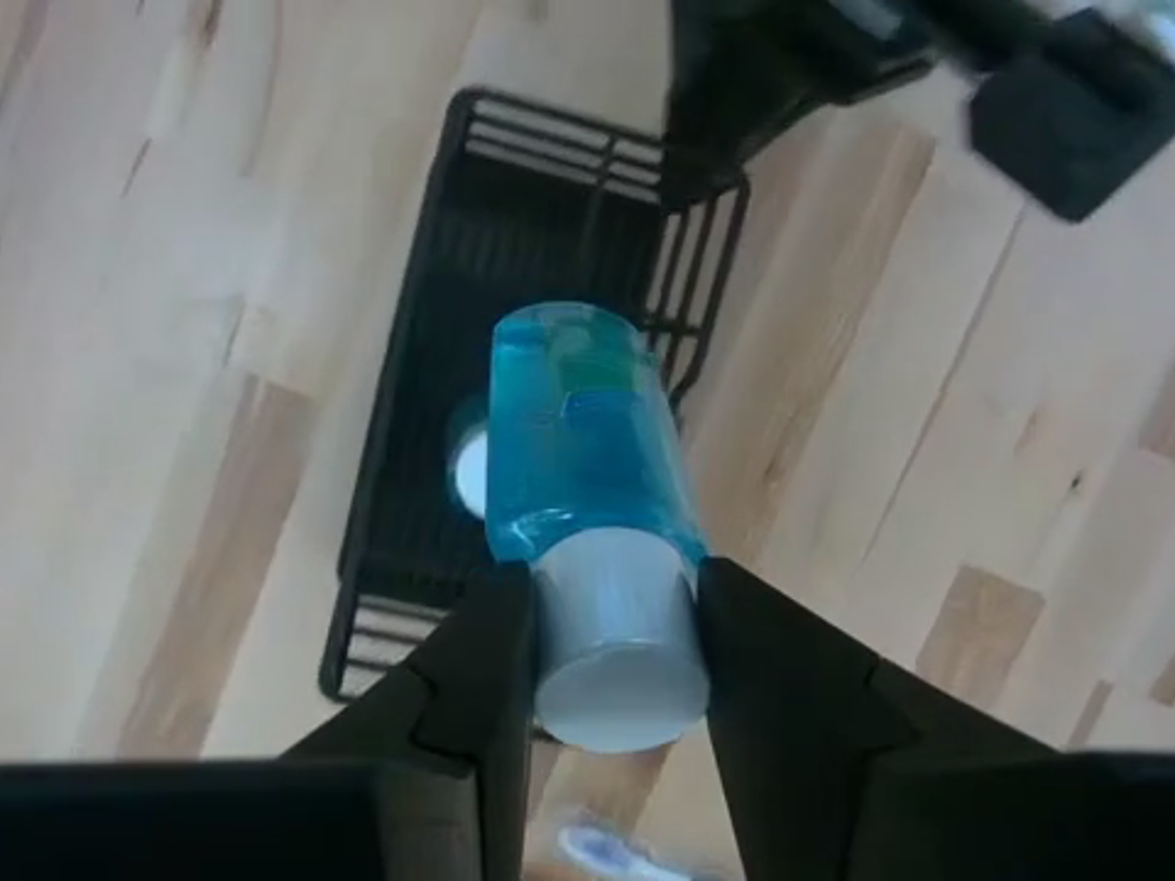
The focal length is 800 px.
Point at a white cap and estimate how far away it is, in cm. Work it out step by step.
Position in the image: (622, 676)
Edges: (618, 529), (622, 749)
Size in pixels = √((622 − 618)² + (749 − 529)²) = 220 px
Real size ≈ 2.8 cm
Depth = focal length × real size ÷ size in pixels = 800 × 2.8 ÷ 220 = 10.2 cm
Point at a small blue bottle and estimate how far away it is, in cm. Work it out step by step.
Position in the image: (588, 517)
Edges: (494, 552), (690, 501)
Size in pixels = √((690 − 494)² + (552 − 501)²) = 203 px
Real size ≈ 3.0 cm
Depth = focal length × real size ÷ size in pixels = 800 × 3.0 ÷ 203 = 11.8 cm
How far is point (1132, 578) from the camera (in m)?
0.345
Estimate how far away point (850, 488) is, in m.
0.318
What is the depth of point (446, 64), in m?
0.270
